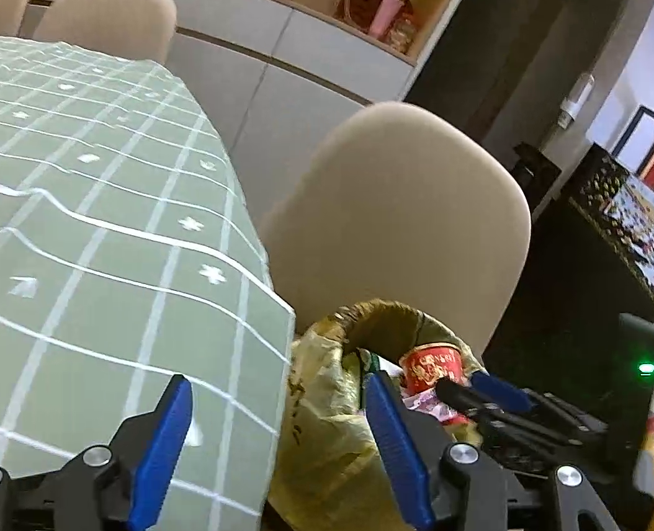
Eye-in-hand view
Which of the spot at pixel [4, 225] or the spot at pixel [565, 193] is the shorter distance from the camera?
the spot at pixel [4, 225]
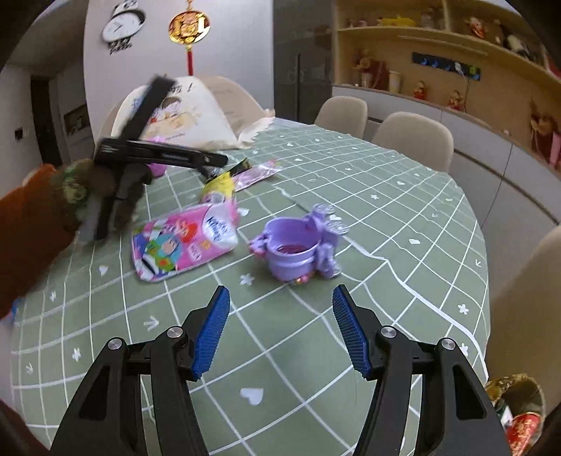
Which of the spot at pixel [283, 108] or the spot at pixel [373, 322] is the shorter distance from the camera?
the spot at pixel [373, 322]
